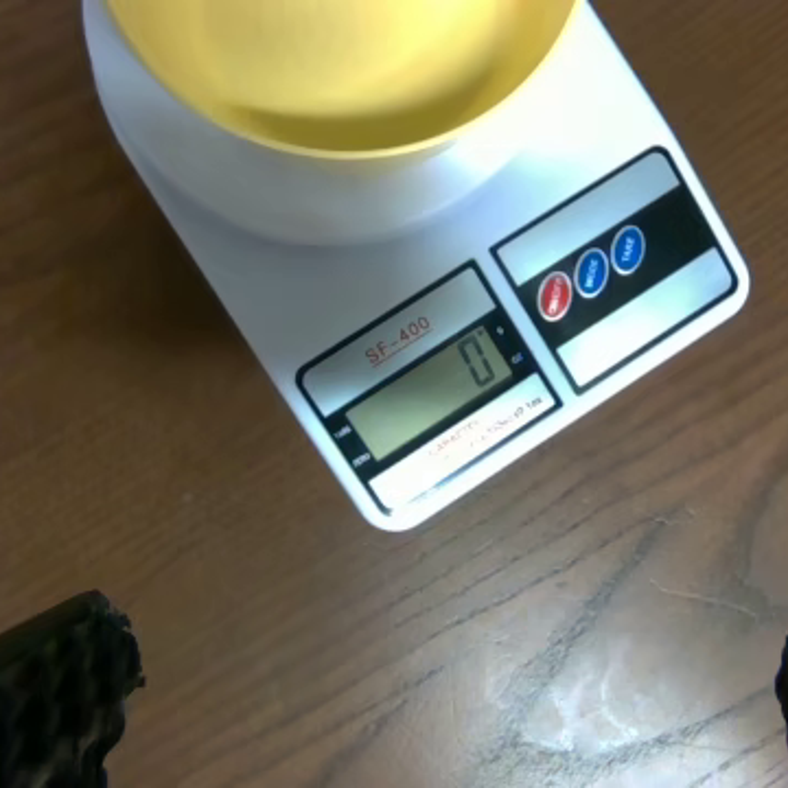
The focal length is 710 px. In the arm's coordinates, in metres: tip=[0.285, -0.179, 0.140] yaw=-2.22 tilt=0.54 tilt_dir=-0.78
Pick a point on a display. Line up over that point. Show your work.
Display: at (430, 392)
Where the gripper would land: (425, 525)
Error right in the image ≈ 0.000 m
Error up in the image ≈ 0.044 m
Image right, in the arm's axes = (cos(yaw), sin(yaw)) = (cos(-2.22), sin(-2.22)) = (-0.605, -0.797)
Image up, in the arm's axes = (-sin(yaw), cos(yaw)) = (0.797, -0.605)
Move = error right · image right + error up · image up = 0.000 · (-0.605, -0.797) + 0.044 · (0.797, -0.605) = (0.035, -0.027) m
Target = tip + move = (0.285, -0.179) + (0.035, -0.027) = (0.320, -0.206) m
Distance to move = √(0.035² + (-0.027)²) = 0.044 m
Lined up before the move (within 0.02 m)? 0.044 ≥ 0.02, so no
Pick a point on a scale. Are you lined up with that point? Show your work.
Scale: at (460, 292)
Where the gripper would land: (425, 525)
Error right in the image ≈ 0.009 m
Error up in the image ≈ 0.076 m
Image right, in the arm's axes = (cos(yaw), sin(yaw)) = (cos(-2.22), sin(-2.22)) = (-0.605, -0.797)
Image up, in the arm's axes = (-sin(yaw), cos(yaw)) = (0.797, -0.605)
Move = error right · image right + error up · image up = 0.009 · (-0.605, -0.797) + 0.076 · (0.797, -0.605) = (0.055, -0.053) m
Target = tip + move = (0.285, -0.179) + (0.055, -0.053) = (0.340, -0.232) m
Distance to move = √(0.055² + (-0.053)²) = 0.076 m
Lined up (within 0.02 m)? 0.076 ≥ 0.02, so no
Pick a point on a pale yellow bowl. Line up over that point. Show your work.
Pale yellow bowl: at (333, 77)
Where the gripper would land: (425, 525)
Error right in the image ≈ -0.029 m
Error up in the image ≈ 0.131 m
Image right, in the arm's axes = (cos(yaw), sin(yaw)) = (cos(-2.22), sin(-2.22)) = (-0.605, -0.797)
Image up, in the arm's axes = (-sin(yaw), cos(yaw)) = (0.797, -0.605)
Move = error right · image right + error up · image up = -0.029 · (-0.605, -0.797) + 0.131 · (0.797, -0.605) = (0.122, -0.056) m
Target = tip + move = (0.285, -0.179) + (0.122, -0.056) = (0.407, -0.235) m
Distance to move = √(0.122² + (-0.056)²) = 0.134 m
Lined up before the move (within 0.02 m)? 0.134 ≥ 0.02, so no
